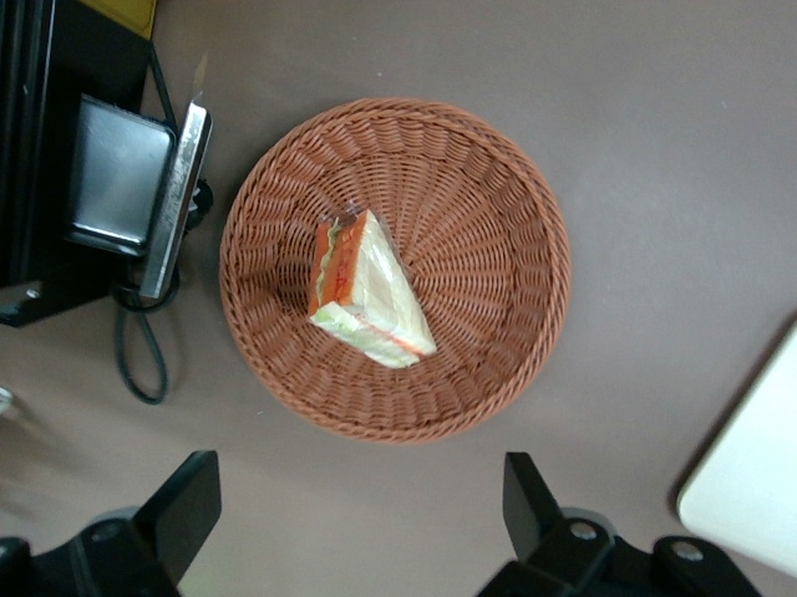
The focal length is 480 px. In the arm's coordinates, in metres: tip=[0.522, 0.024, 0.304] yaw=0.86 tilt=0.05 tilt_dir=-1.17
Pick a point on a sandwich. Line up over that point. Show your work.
Sandwich: at (366, 292)
Where the gripper would land: (389, 319)
Error right in the picture ≈ -0.015 m
Error up in the picture ≈ 0.023 m
Picture right, in the arm's axes = (cos(yaw), sin(yaw)) = (cos(0.86), sin(0.86)) = (0.652, 0.758)
Picture up, in the arm's axes = (-sin(yaw), cos(yaw)) = (-0.758, 0.652)
Move = error right × picture right + error up × picture up = -0.015 × (0.652, 0.758) + 0.023 × (-0.758, 0.652) = (-0.027, 0.004) m
New position = tip + move = (0.522, 0.024) + (-0.027, 0.004) = (0.495, 0.028) m
Length of the move = √((-0.027)² + 0.004²) = 0.027 m
Lined up before moving (within 0.02 m)? 0.027 ≥ 0.02, so no
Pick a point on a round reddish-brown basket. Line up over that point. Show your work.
Round reddish-brown basket: at (497, 249)
Where the gripper would land: (389, 319)
Error right in the picture ≈ 0.095 m
Error up in the picture ≈ 0.043 m
Picture right, in the arm's axes = (cos(yaw), sin(yaw)) = (cos(0.86), sin(0.86)) = (0.652, 0.758)
Picture up, in the arm's axes = (-sin(yaw), cos(yaw)) = (-0.758, 0.652)
Move = error right × picture right + error up × picture up = 0.095 × (0.652, 0.758) + 0.043 × (-0.758, 0.652) = (0.029, 0.100) m
New position = tip + move = (0.522, 0.024) + (0.029, 0.100) = (0.551, 0.124) m
Length of the move = √(0.029² + 0.100²) = 0.104 m
Lined up before moving (within 0.02 m)? 0.104 ≥ 0.02, so no
